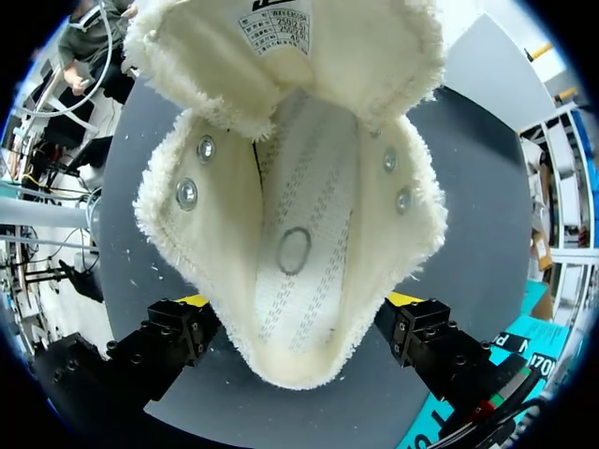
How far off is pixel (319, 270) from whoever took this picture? 14.0 centimeters.
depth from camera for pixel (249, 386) 13.5 centimeters.
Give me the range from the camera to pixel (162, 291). 13.5 centimeters.
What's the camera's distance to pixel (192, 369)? 13.2 centimeters.
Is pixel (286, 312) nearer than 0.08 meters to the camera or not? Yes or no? No.
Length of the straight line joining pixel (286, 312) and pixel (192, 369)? 12.4 centimeters.
